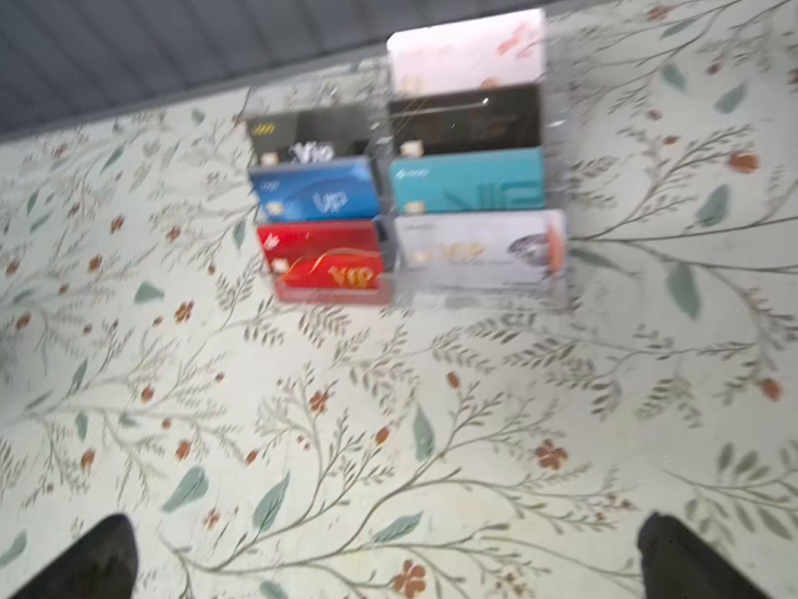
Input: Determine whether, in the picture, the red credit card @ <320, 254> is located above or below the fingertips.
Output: Above
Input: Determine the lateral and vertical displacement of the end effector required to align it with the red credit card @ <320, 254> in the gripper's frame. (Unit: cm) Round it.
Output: 4 cm left, then 6 cm down
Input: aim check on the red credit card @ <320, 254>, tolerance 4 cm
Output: No
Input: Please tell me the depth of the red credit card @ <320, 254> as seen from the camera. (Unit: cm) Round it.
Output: Roughly 33 cm
